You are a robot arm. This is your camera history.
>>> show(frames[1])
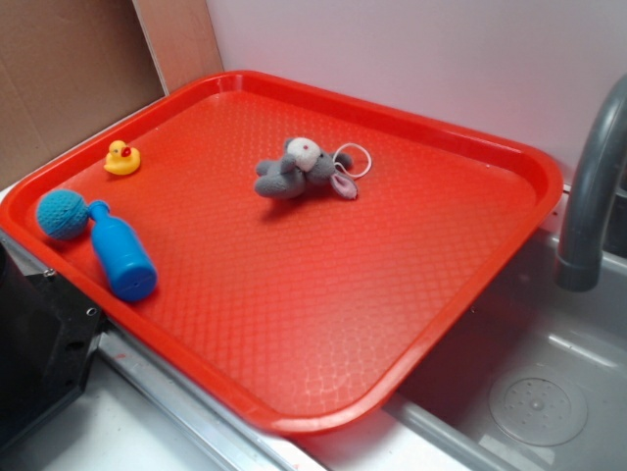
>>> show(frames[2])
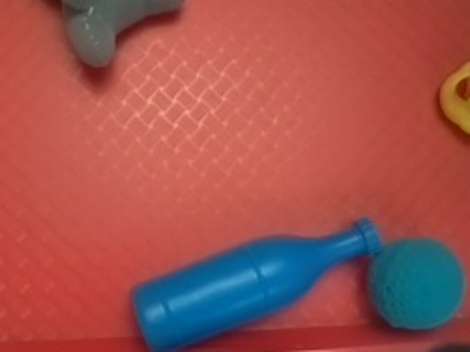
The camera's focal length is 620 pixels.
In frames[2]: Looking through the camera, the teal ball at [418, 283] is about twenty-six centimetres away.
